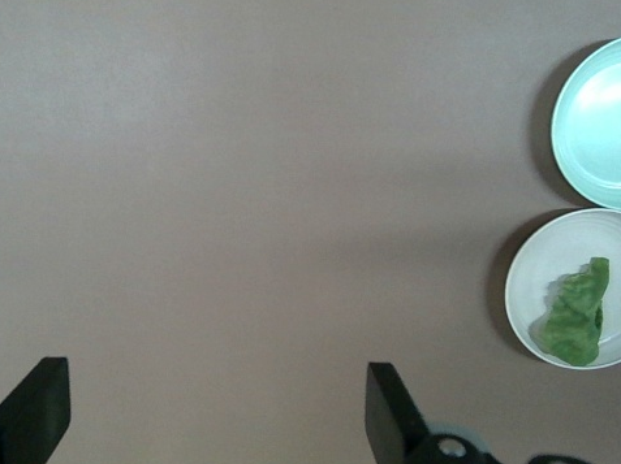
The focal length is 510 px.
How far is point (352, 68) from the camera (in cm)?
58.2
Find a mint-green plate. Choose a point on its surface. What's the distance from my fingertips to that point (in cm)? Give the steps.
Where the fingertips would meet: pixel (218, 387), depth ~ 16.4 cm
Mint-green plate: pixel (608, 105), depth ~ 57.1 cm
Ahead = object depth - fingertip depth = 57.1 - 16.4 = 40.7 cm
Right of the fingertips ~ 42.0 cm
Down from the fingertips ~ -16.6 cm
Total distance = sqrt(ahead**2 + right**2 + down**2) = sqrt(40.7**2 + 42.0**2 + (-16.6)**2) = 60.8 cm
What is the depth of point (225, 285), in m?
0.625
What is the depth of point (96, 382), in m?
0.649
